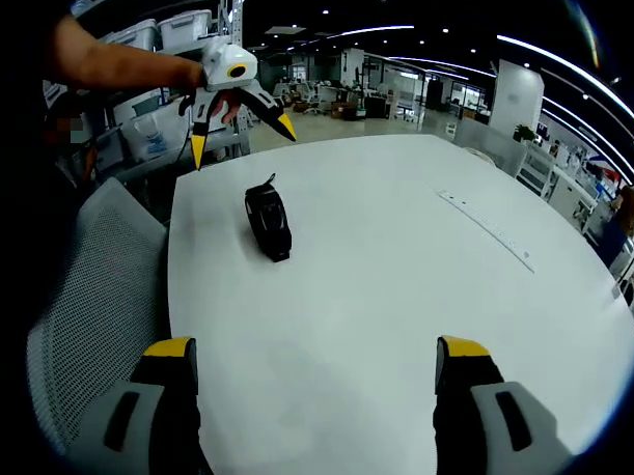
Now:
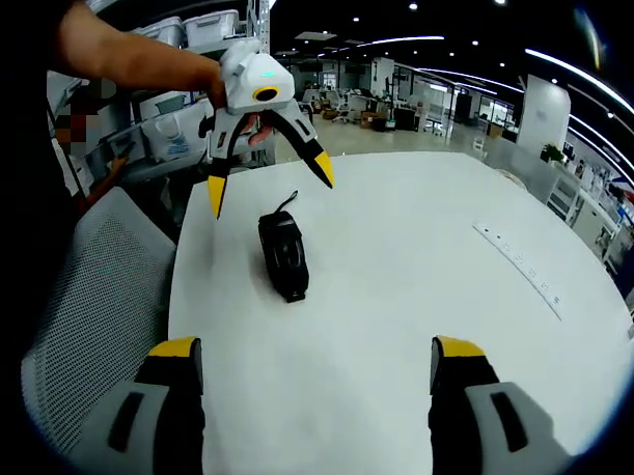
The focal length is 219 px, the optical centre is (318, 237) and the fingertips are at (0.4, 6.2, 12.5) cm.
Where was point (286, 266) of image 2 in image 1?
[272, 227]
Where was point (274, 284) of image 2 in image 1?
[260, 246]
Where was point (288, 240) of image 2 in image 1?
[272, 203]
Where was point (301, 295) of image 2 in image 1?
[286, 254]
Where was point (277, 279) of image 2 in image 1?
[263, 241]
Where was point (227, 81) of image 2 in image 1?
[206, 66]
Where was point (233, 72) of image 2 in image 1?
[212, 58]
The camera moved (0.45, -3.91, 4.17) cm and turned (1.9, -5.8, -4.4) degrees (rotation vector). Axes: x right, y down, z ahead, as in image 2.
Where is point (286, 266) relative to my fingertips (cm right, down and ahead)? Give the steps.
Match in image 1: (272, 227)
Lens distortion: small
With the camera's turn undone = (272, 227) rotated by (-1.9, 5.8, 4.4) degrees = (295, 232)
Parallax in y = 232 - 266 = -34 px
Pixels from centre = 232 - 237 = -5 px
Depth = (focal length * move down - pixels from centre * move ahead) / parallax = (219 * (-3.91) - (-5) * 4.17) / (-34) = (-856.29 - (-20.85)) / (-34) = -835.44 / (-34) = 24.6 cm
Right of the camera = (x - centre x) * depth / focal length = (286 - 318) * 24.6 / 219 = -3.6 cm
Down from the camera = (y - centre y) * depth / focal length = (266 - 237) * 24.6 / 219 = 3.3 cm
Offset = (right, down, depth) - fingertips = (-3.6, 3.3, 24.6) - (0.4, 6.2, 12.5) = (-4.0, -2.9, 12.1) cm
Would closing now pinch that exact spot? no
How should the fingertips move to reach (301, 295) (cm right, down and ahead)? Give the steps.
Match in image 1: (286, 254)
Lens distortion: small
With the camera's turn undone = (286, 254) rotated by (-1.9, 5.8, 4.4) degrees = (307, 259)
Parallax in y = 259 - 295 = -36 px
Pixels from centre = 259 - 237 = 22 px
Depth = (focal length * move down - pixels from centre * move ahead) / parallax = (219 * (-3.91) - 22 * 4.17) / (-36) = (-856.29 - 91.74) / (-36) = -948.03 / (-36) = 26.3 cm
Right of the camera: about -2.1 cm
Down from the camera: about 7.2 cm
Offset = (right, down, depth) - fingertips = (-2.1, 7.2, 26.3) - (0.4, 6.2, 12.5) = (-2.5, 1.0, 13.8) cm
Would closing now pinch that exact spot? no
